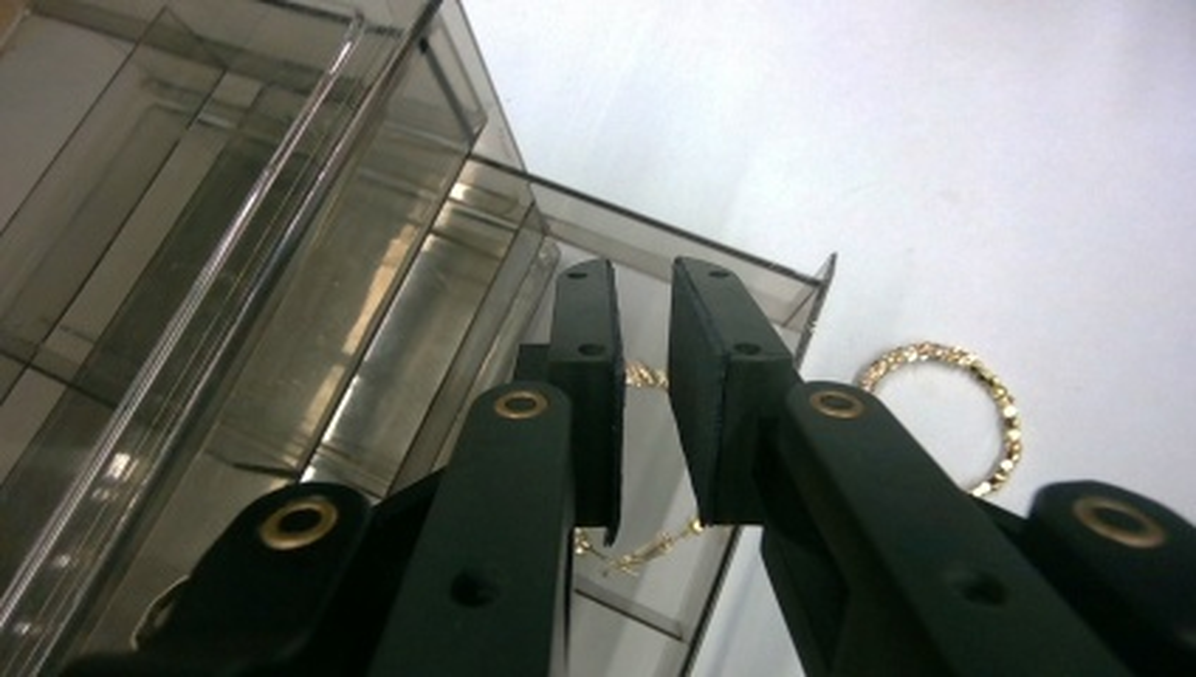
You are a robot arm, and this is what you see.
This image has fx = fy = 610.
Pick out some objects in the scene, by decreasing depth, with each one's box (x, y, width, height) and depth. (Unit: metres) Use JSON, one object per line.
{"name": "gold bracelet", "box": [573, 361, 129, 214], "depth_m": 0.182}
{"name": "gold bracelet", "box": [858, 341, 166, 155], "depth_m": 0.163}

